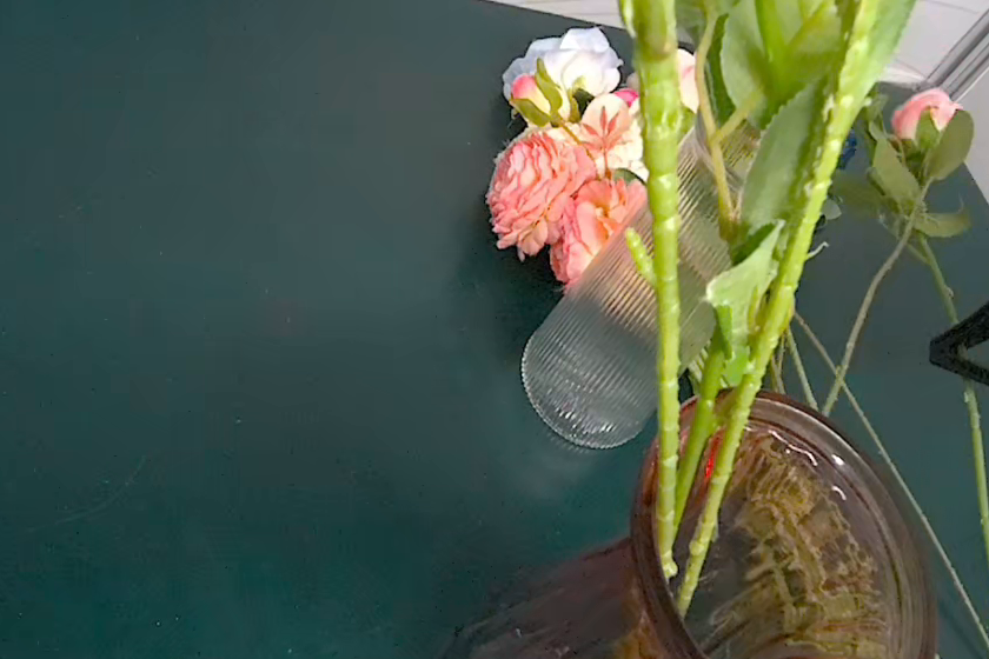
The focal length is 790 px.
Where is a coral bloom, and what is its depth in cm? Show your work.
Pixel: (538, 166)
Opposite edges: (497, 245), (563, 131)
Size in the image = sqrt((563 - 497)^2 + (245 - 131)^2) = 132 px
Actual size: about 7.6 cm
Distance from the camera = focal length * actual size / size in the image = 790 * 7.6 / 132 = 45.5 cm
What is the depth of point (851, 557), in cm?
24.2
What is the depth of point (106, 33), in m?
0.479
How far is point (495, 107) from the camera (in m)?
0.582
